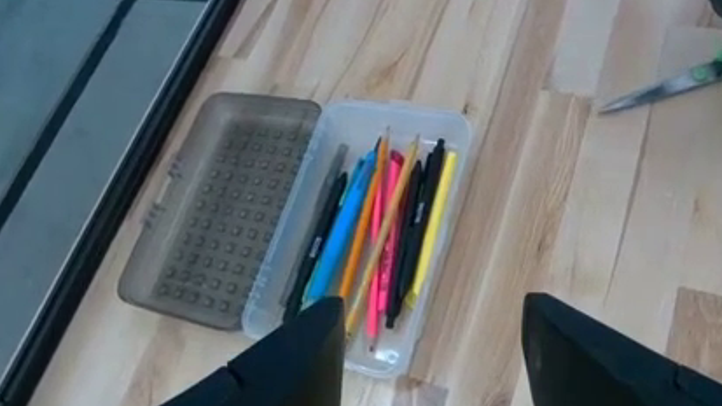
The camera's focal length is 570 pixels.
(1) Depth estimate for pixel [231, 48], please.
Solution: That's 24.7 inches.
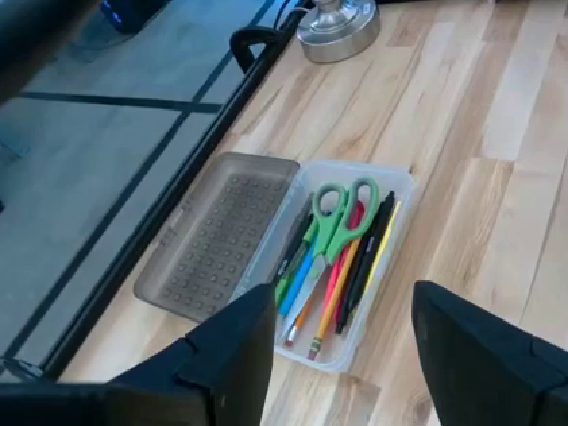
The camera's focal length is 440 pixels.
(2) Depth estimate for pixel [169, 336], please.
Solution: That's 19.1 inches.
